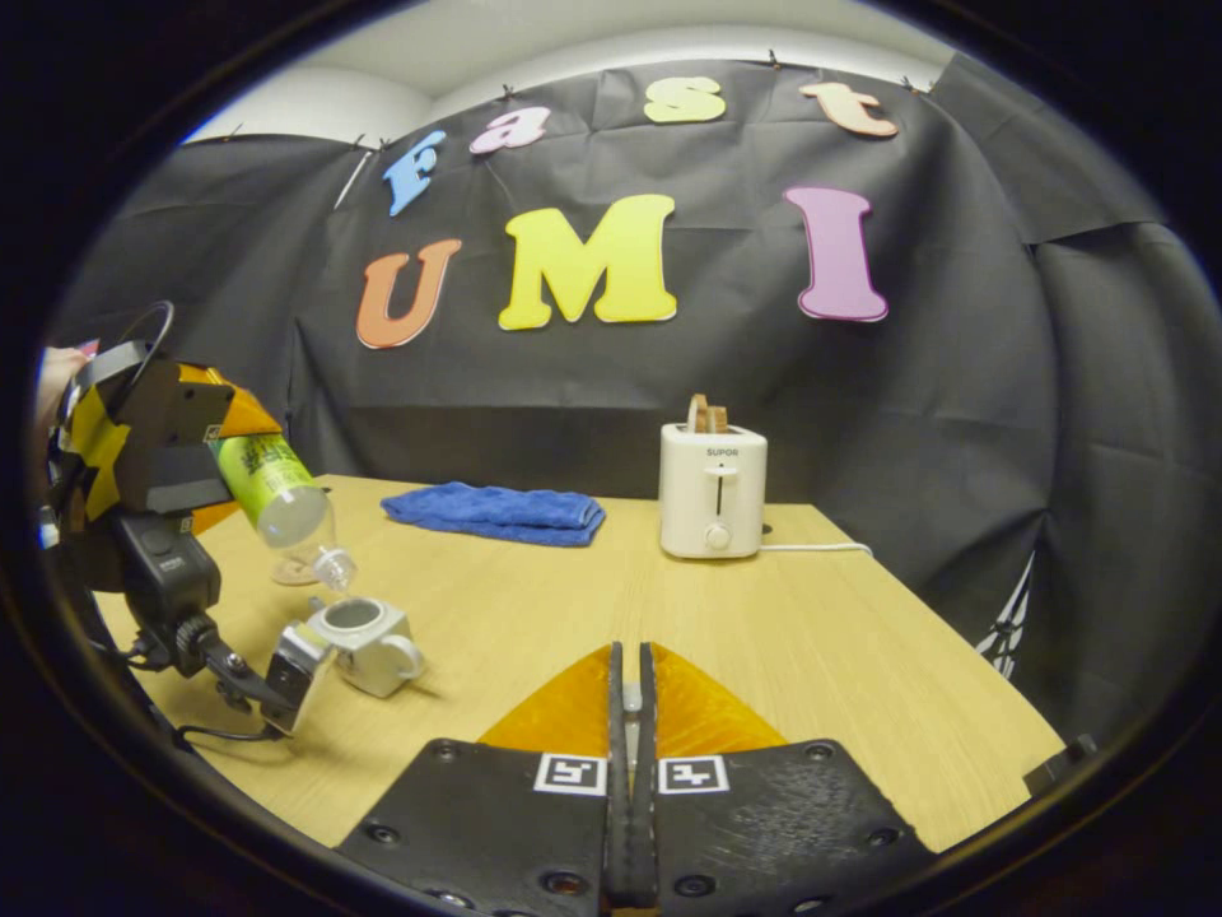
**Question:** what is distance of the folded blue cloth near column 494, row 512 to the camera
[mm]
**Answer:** 571 mm

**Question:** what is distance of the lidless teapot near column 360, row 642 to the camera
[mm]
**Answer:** 180 mm

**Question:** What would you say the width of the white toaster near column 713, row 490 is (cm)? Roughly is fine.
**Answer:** 13 cm

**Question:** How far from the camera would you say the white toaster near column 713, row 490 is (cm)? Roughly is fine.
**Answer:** 46 cm

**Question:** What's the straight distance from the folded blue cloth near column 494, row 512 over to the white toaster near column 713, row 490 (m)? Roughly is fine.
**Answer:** 0.32 m

